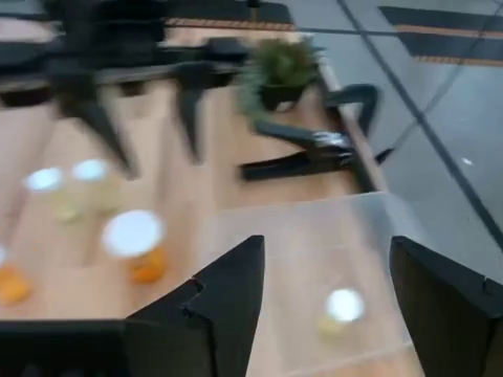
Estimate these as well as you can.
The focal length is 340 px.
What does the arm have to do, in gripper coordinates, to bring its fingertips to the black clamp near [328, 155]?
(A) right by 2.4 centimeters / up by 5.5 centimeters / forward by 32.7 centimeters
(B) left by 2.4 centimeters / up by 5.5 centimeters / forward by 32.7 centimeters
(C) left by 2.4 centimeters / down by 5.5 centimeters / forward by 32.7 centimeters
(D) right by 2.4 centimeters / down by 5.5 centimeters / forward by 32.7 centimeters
(D)

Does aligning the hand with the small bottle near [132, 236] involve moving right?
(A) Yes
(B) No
(B)

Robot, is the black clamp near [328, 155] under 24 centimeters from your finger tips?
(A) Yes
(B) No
(B)

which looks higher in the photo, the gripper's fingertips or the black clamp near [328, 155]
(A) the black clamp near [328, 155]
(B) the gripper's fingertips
(A)

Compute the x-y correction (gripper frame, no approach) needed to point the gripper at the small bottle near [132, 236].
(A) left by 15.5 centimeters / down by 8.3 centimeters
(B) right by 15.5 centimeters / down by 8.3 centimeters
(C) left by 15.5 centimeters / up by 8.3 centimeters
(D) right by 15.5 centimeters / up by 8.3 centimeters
(A)

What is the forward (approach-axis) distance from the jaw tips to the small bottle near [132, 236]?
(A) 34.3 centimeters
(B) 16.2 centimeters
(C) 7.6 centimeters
(B)

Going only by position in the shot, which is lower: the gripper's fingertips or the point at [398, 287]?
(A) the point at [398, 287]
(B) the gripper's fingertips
(A)

